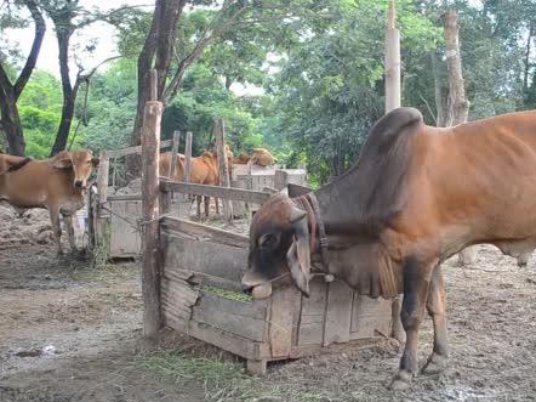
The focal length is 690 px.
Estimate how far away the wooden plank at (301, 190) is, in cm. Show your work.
Endpoints: (288, 194), (312, 189)
Actual size ≈ 17.1 cm
Size in the image = √((312 − 288)² + (194 − 189)²) = 25 px
Depth = focal length × actual size ÷ size in the image = 690 × 17.1 ÷ 25 = 472.0 cm
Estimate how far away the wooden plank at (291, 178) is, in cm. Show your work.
Endpoints: (273, 178), (306, 178)
Actual size ≈ 26.1 cm
Size in the image = 306 − 273 = 33 px
Depth = focal length × actual size ÷ size in the image = 690 × 26.1 ÷ 33 = 545.7 cm
